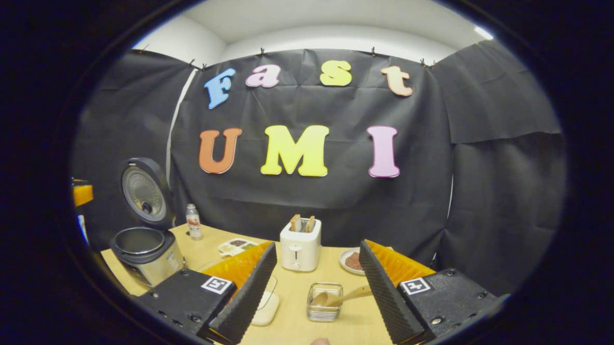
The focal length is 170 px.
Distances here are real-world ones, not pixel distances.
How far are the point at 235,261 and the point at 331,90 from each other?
0.992 metres

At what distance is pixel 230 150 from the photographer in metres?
0.867

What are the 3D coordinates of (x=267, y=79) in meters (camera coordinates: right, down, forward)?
(-0.264, -0.681, 0.885)

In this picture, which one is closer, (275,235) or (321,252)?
(321,252)

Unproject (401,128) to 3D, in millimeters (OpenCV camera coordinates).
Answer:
(499, -273, 750)

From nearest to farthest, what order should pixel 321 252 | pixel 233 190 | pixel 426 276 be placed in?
pixel 426 276 < pixel 321 252 < pixel 233 190

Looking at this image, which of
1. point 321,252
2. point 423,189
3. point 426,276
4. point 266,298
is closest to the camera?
point 426,276

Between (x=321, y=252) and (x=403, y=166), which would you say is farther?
(x=403, y=166)

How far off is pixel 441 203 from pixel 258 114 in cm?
120.5

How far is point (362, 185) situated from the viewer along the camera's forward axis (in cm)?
76.6

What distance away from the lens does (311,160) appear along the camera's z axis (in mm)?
830

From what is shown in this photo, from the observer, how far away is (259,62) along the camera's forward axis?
89.4 centimetres

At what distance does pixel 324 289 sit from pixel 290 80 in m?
1.137

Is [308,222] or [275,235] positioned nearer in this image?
[308,222]

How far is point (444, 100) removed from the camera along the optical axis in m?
0.705

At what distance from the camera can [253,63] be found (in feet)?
2.911

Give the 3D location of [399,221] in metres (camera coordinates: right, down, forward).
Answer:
(0.483, 0.289, 0.731)

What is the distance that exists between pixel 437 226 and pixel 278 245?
2.909 ft

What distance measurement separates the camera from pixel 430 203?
0.706 metres

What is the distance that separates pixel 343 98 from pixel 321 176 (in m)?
0.518

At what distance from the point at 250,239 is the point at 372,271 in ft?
2.475

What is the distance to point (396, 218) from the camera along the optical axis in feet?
2.411

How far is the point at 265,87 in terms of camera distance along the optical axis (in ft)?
2.915
